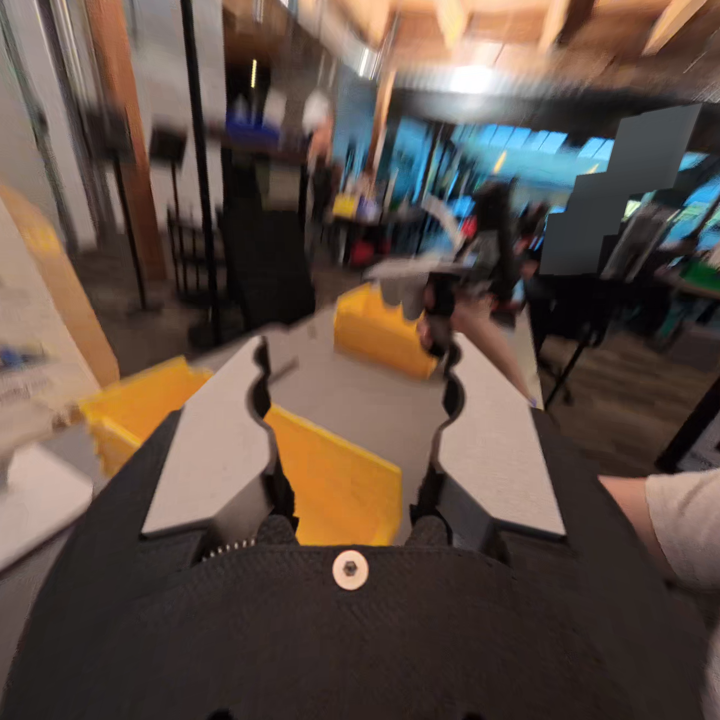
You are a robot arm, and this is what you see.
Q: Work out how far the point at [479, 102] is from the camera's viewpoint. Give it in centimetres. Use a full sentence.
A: The distance from the camera to the point at [479, 102] is 497.8 centimetres.
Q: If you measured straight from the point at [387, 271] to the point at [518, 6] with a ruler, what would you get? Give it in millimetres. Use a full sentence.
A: Measured point to point, the point at [387, 271] and the point at [518, 6] are 6472 millimetres apart.
